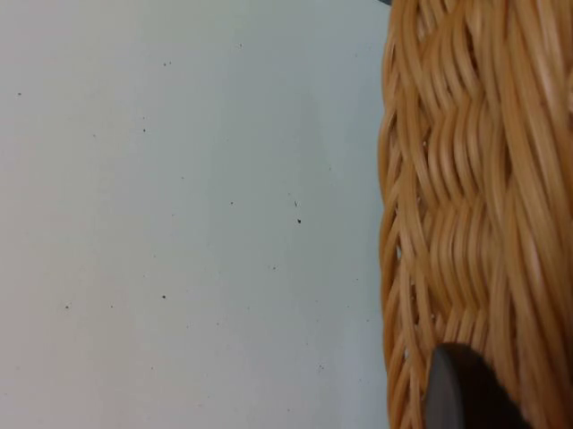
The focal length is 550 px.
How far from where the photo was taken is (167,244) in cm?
28.1

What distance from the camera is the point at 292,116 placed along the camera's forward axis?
0.347 m

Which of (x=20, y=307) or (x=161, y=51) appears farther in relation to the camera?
(x=161, y=51)

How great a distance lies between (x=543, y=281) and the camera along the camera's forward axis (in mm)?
100

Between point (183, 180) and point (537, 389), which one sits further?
point (183, 180)

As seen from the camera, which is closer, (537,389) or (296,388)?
(537,389)

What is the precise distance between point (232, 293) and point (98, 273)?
7.2 cm

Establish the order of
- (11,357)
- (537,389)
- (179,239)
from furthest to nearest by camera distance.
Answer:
(179,239) > (11,357) > (537,389)

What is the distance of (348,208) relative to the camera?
360 mm

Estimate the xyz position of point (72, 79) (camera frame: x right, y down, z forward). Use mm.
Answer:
(-105, -71, 268)

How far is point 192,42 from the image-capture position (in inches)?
12.32

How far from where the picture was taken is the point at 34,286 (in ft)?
0.792

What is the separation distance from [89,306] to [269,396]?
10.8cm

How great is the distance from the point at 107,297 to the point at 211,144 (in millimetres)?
102

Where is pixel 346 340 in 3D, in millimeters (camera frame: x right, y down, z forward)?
(34, 72, 337)

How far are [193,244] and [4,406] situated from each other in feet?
0.366

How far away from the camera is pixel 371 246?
0.365m

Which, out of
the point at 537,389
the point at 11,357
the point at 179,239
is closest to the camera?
the point at 537,389

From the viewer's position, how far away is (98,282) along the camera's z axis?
25.8 cm

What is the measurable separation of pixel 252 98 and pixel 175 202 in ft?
0.282

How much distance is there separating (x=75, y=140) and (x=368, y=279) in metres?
0.195

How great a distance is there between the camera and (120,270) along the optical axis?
0.265 metres

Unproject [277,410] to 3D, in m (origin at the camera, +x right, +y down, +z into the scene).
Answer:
(-0.007, 0.102, 0.300)
